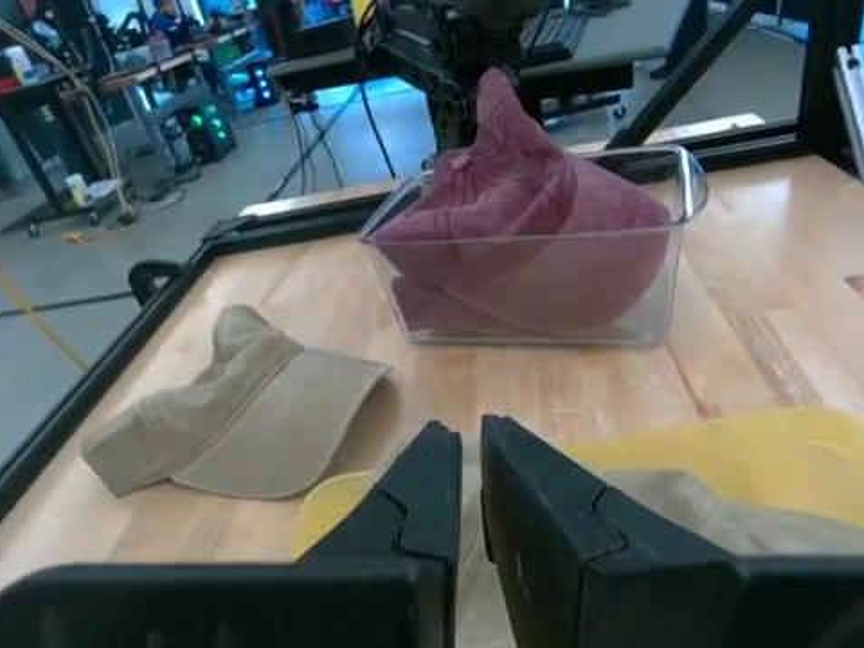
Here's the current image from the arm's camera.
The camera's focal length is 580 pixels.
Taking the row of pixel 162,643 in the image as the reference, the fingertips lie above it.
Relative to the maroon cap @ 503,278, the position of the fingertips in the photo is lower.
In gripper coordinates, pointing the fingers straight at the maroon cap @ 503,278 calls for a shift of 56 mm right and 54 mm down.
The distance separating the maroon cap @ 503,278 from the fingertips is 324 mm.
